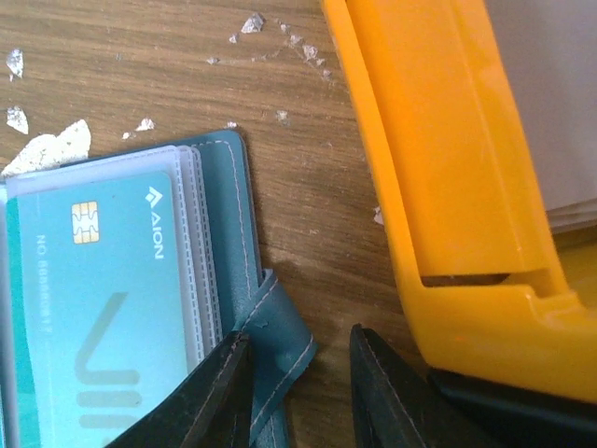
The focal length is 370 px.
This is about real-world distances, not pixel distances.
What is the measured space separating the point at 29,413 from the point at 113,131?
0.084 metres

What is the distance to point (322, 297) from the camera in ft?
0.327

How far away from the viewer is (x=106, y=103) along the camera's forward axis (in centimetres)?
11.4

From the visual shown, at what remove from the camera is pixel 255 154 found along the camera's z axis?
0.343 ft

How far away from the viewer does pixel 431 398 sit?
2.37 inches

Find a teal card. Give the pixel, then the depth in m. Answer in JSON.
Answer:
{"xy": [85, 309], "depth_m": 0.098}

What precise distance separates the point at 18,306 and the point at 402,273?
106mm

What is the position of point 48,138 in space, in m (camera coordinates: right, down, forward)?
(-0.082, -0.028, 0.117)

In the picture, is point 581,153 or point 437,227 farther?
point 581,153

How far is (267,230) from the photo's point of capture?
0.103 metres

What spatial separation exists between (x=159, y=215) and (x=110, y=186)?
0.057ft

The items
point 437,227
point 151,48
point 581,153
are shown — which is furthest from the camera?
point 151,48

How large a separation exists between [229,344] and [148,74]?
0.085m

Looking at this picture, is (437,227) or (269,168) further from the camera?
(269,168)

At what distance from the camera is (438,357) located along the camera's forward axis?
60 mm

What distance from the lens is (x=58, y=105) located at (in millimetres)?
117

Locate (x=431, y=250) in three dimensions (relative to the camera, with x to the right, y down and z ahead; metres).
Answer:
(0.022, 0.004, 0.060)

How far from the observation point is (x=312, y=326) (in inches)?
3.94
